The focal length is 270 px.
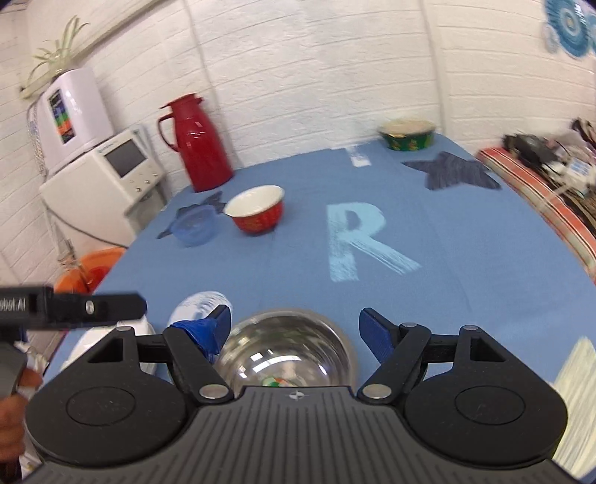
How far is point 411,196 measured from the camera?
46.9 centimetres

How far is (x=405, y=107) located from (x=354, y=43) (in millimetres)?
244

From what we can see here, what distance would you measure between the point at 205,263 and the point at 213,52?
0.643 meters

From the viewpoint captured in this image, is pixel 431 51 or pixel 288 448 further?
pixel 431 51

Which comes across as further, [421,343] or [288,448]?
[421,343]

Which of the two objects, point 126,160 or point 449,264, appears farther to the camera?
point 126,160

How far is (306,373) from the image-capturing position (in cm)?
25.2

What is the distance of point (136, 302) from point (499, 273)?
371 mm

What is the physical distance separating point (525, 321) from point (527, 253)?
117 mm

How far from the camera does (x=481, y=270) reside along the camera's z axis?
0.950 ft

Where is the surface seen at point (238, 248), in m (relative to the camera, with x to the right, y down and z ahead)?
(-0.104, 0.009, 0.476)

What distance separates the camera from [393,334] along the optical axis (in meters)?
0.101

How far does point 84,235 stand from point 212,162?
565 millimetres

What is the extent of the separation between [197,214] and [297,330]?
400 mm

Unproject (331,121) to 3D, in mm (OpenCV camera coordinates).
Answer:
(99, -363, 772)

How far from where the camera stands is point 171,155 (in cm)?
86.4

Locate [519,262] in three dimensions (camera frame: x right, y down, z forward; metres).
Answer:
(0.284, 0.025, 0.275)

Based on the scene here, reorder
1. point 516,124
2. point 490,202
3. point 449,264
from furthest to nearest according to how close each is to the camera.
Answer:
point 516,124
point 490,202
point 449,264

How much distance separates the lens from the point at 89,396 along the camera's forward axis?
0.139 ft

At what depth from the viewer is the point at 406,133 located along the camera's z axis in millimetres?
623

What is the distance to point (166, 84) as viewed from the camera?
0.718m

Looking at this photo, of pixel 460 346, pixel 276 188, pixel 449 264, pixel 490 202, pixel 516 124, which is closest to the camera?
pixel 460 346

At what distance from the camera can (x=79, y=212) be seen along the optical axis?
73.6cm
